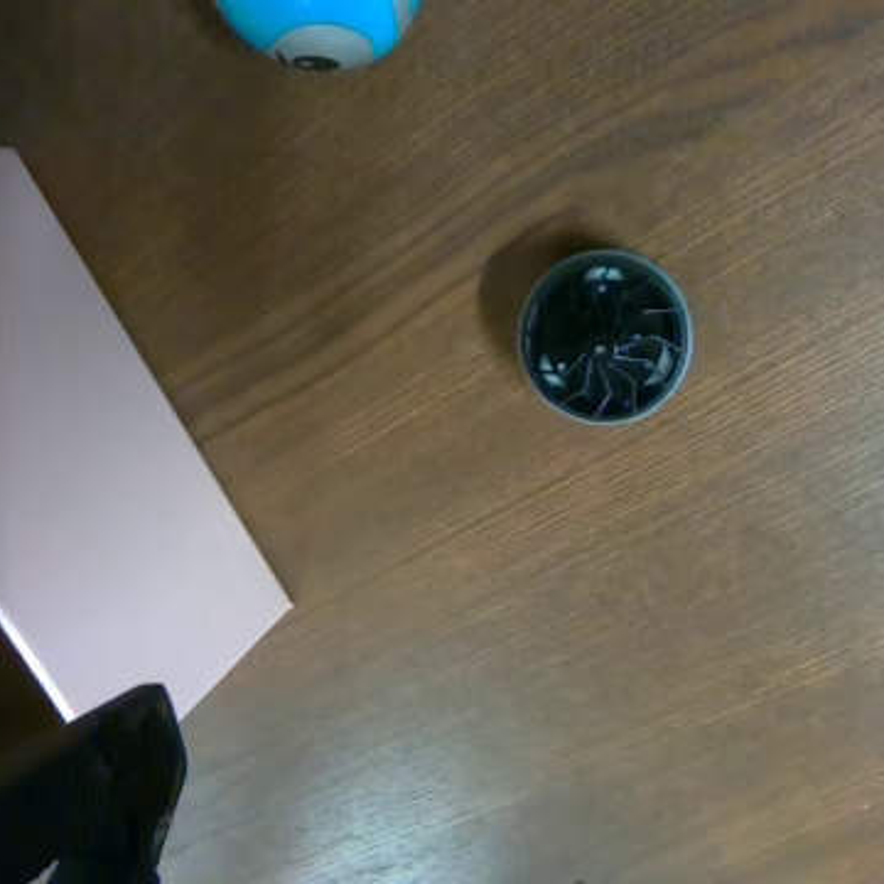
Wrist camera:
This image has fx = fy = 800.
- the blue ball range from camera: 0.20m.
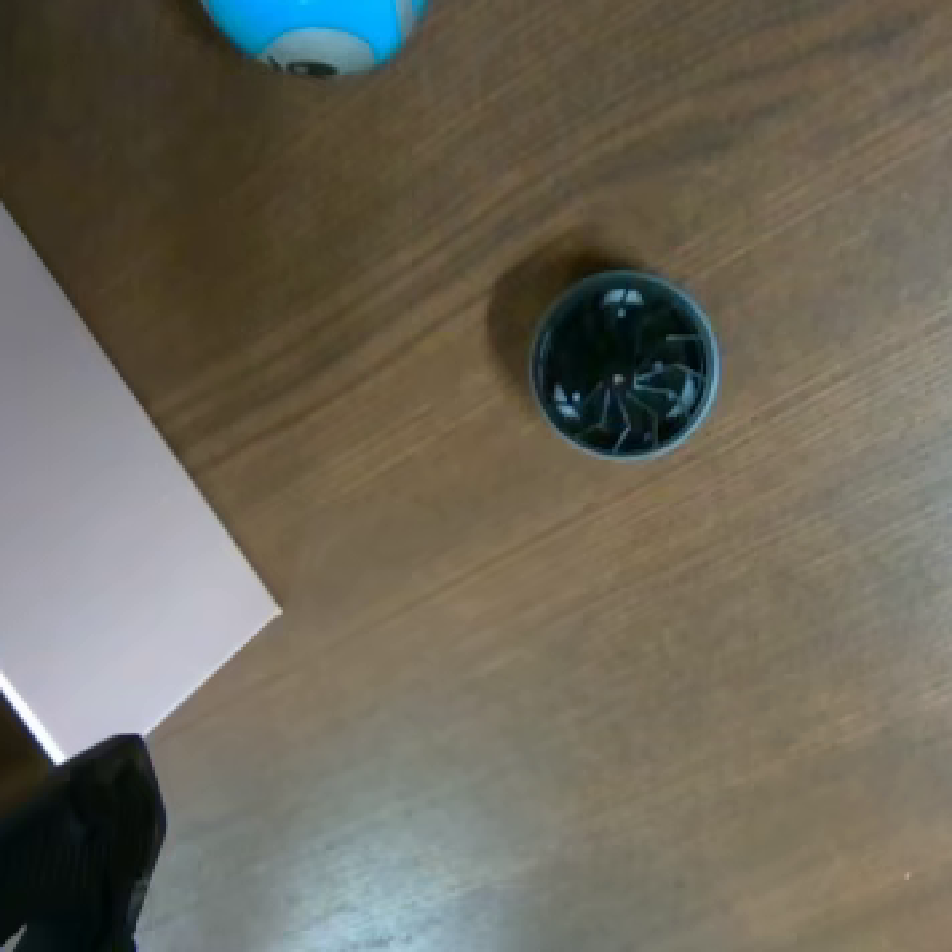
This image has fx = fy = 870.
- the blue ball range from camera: 0.20m.
